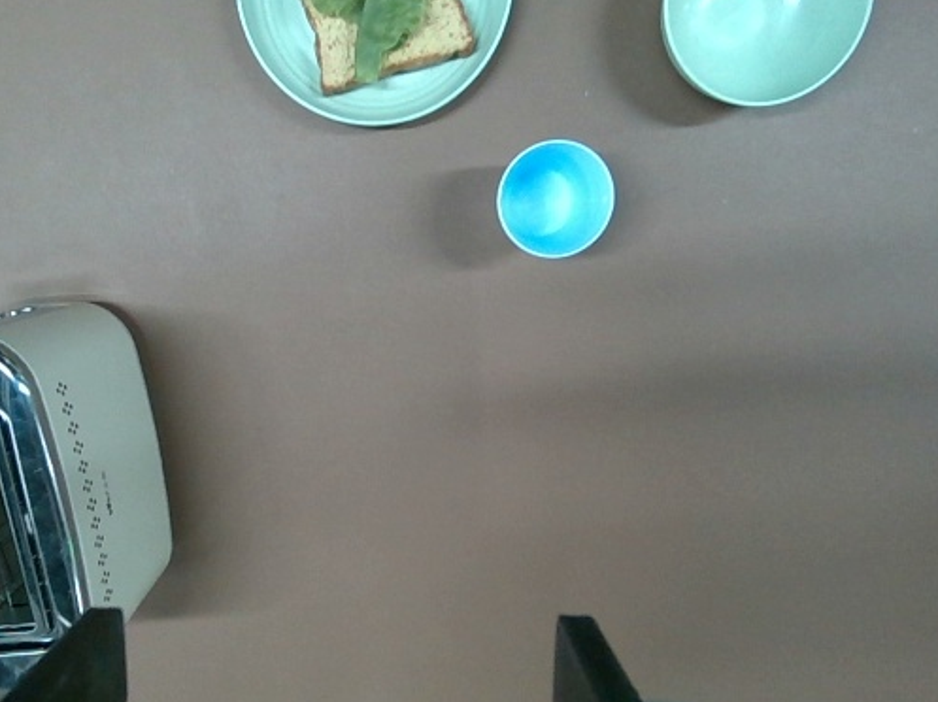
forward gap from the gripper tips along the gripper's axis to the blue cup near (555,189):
394 millimetres
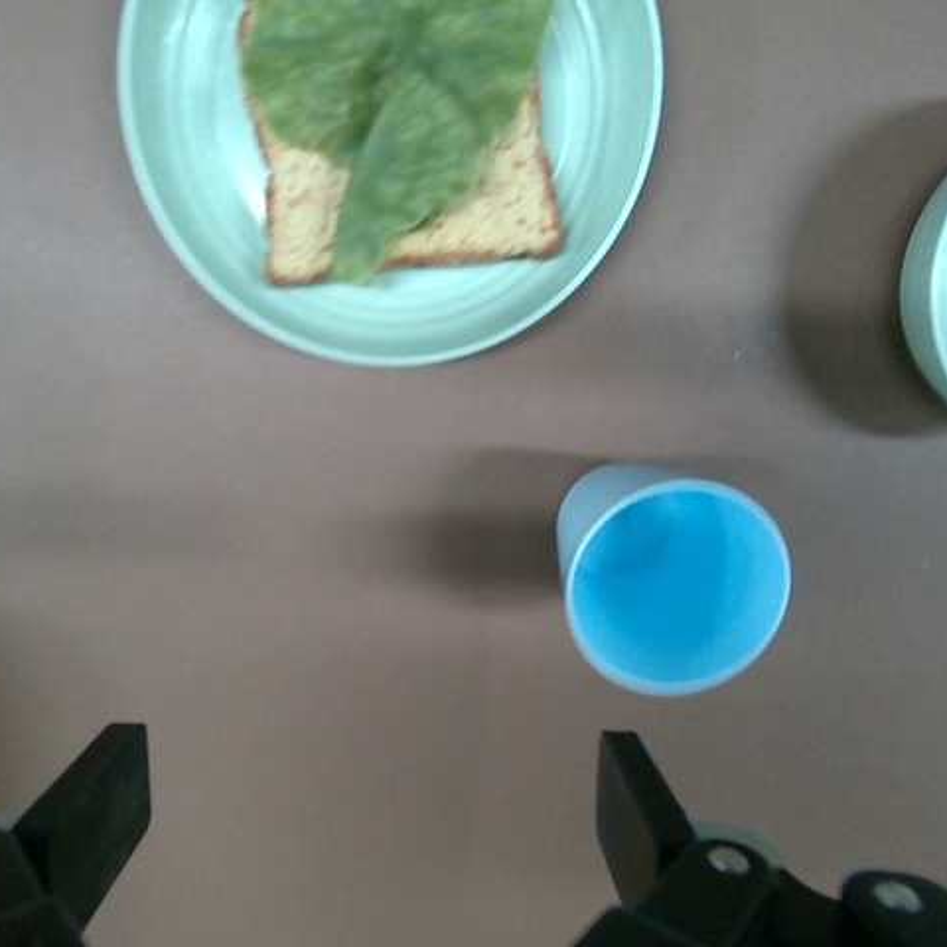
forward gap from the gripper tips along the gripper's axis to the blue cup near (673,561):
168 millimetres
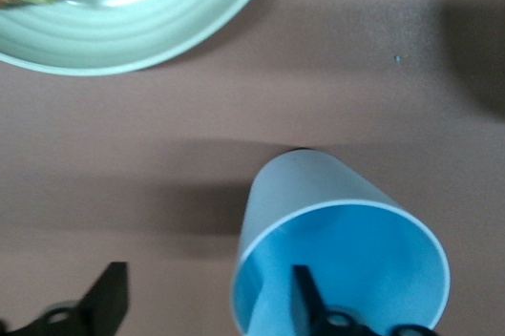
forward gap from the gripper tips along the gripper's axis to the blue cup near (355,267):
12 millimetres
